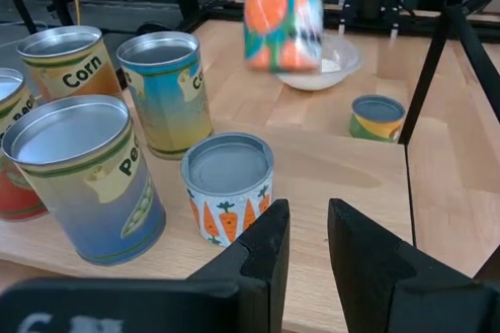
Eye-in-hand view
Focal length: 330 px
To touch the silver-topped can seen at (72, 147), would the camera have to travel farther than the orange can seen at (65, 55) is from it? Answer: No
If the silver-topped can seen at (72, 147) were slid straight up to the top edge of the photo, would it still be in the left half? Answer: Yes
